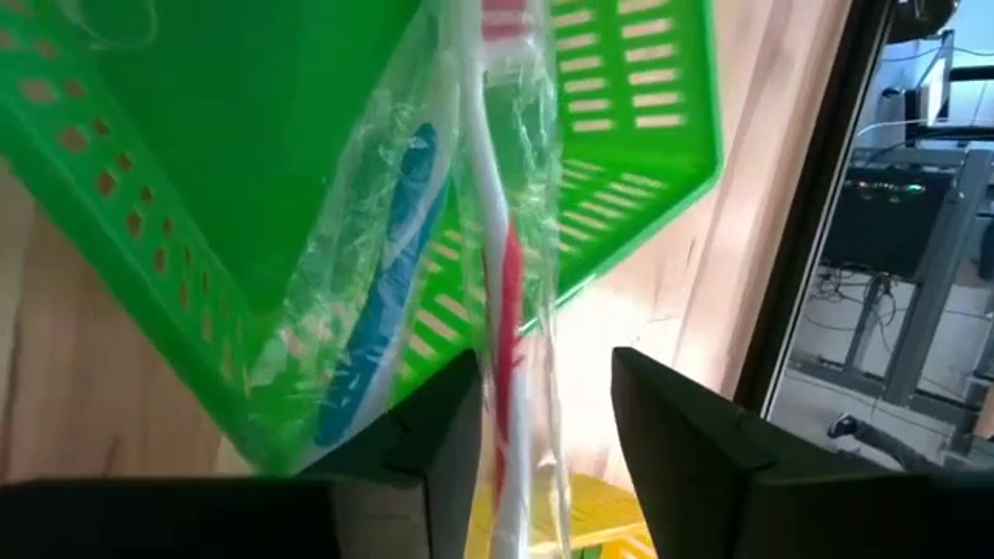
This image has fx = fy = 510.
### Say how the jaws should travel, in their own frame, to arrive at the green basket near 637,156. Give it in inches. Roughly is fine. Tell me briefly.
Estimate: 1 inch right, 1 inch up and 3 inches forward.

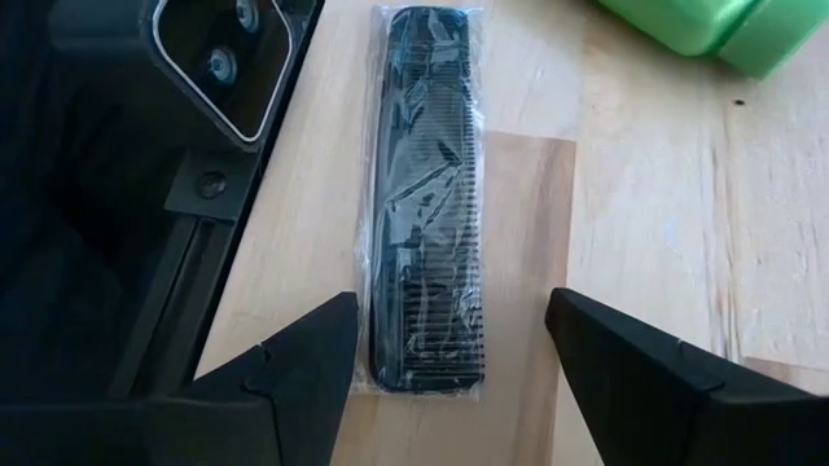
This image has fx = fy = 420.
### Say how the jaws should travel, in their own frame, to arrive at the black frame rail near 194,194. Give it in inches. Roughly is fine. Tell me briefly.
Estimate: 3 inches left, 1 inch up and 1 inch forward.

